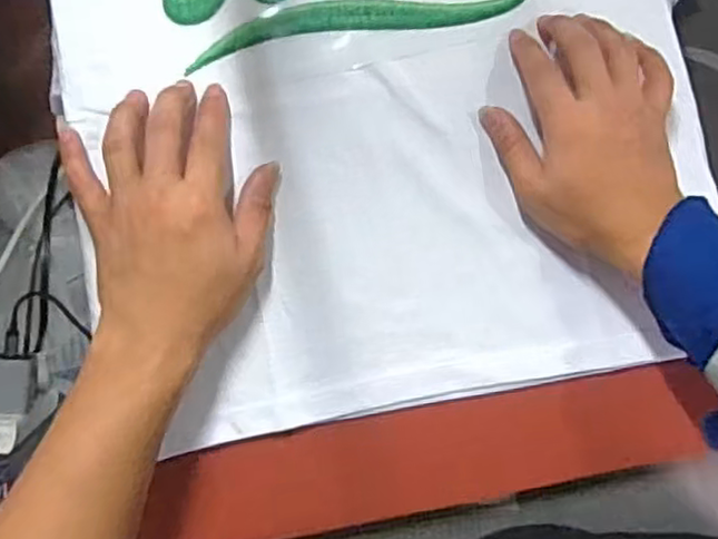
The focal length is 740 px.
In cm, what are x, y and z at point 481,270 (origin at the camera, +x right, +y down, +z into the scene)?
(7.9, -0.2, 47.3)

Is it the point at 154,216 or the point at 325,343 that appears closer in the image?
the point at 154,216

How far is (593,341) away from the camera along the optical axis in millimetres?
473

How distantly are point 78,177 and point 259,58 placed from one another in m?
0.133

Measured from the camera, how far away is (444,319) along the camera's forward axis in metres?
0.473

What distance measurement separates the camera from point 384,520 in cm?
50.0

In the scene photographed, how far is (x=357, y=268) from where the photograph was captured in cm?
47.3

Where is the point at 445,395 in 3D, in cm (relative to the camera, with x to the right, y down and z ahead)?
(5.5, 7.5, 47.5)

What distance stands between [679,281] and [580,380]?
0.102 meters

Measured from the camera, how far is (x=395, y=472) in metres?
0.496

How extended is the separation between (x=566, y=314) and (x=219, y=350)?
21.7cm

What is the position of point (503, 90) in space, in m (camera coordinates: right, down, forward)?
(0.096, -0.119, 0.471)

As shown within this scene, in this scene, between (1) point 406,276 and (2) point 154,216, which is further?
(1) point 406,276

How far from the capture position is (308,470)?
0.485 meters

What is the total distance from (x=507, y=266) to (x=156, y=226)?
8.52 inches

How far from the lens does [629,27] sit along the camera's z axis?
47.1 cm

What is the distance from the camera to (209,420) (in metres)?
0.467

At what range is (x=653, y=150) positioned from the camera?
438 mm

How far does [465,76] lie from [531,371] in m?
0.191

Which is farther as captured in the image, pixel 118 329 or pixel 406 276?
pixel 406 276

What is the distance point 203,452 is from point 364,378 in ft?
0.347
